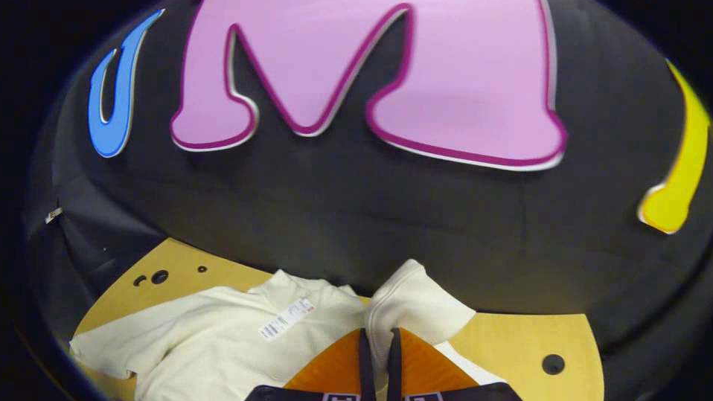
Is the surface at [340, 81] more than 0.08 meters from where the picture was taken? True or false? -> true
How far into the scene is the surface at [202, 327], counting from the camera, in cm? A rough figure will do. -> approximately 29 centimeters
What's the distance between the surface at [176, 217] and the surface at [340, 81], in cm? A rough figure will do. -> approximately 41 centimeters
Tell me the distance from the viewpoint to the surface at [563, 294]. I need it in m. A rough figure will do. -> approximately 0.25 meters
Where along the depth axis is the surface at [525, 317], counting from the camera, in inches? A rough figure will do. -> approximately 13 inches
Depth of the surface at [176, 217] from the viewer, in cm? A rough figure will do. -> approximately 36 centimeters
